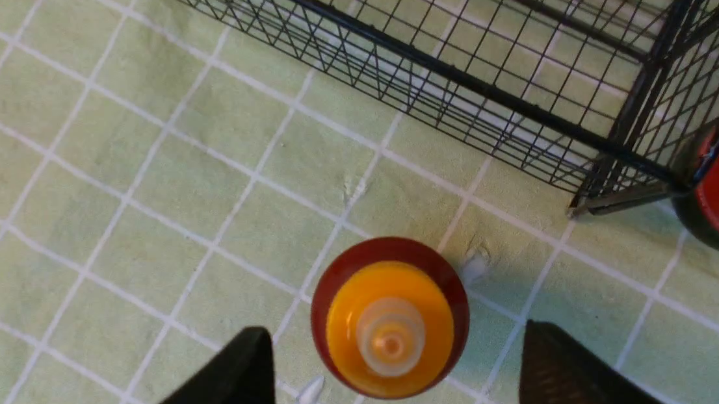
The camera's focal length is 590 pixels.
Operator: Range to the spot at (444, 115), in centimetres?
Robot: around 28.8 centimetres
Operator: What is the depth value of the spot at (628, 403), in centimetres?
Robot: around 8.2 centimetres
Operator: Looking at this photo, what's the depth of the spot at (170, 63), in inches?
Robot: around 12.0 inches
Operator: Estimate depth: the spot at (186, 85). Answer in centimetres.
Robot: around 30.1 centimetres
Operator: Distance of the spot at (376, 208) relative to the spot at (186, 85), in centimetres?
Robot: around 11.4 centimetres
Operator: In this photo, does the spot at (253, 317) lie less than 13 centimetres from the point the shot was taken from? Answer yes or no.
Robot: no
